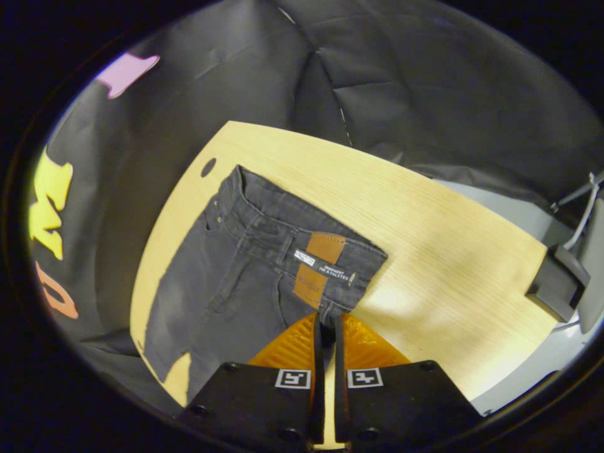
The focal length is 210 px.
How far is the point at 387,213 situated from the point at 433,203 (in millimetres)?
43

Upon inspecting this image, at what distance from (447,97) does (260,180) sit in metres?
0.633

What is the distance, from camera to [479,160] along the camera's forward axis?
19.50 inches

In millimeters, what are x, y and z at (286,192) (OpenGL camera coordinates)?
(-18, 43, -223)

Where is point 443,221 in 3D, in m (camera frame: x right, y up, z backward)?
(0.116, 0.005, -0.136)

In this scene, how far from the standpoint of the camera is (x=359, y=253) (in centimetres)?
15.5

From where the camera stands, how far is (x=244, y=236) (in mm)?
223

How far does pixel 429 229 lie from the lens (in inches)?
5.53

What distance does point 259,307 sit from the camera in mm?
183

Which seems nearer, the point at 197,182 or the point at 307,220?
the point at 307,220

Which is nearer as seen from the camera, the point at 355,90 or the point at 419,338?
the point at 419,338

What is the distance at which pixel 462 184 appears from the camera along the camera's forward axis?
0.653 metres

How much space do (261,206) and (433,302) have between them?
20.6 centimetres

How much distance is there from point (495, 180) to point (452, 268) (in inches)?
31.78

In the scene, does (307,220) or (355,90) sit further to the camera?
(355,90)

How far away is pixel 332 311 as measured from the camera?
14.4cm

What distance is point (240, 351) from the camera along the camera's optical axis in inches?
6.87

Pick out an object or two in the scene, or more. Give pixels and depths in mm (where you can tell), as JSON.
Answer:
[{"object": "black booth wall", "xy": [426, 75]}, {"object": "dark jeans", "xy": [250, 263], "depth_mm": 208}, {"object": "wooden table", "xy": [452, 251], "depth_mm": 125}]
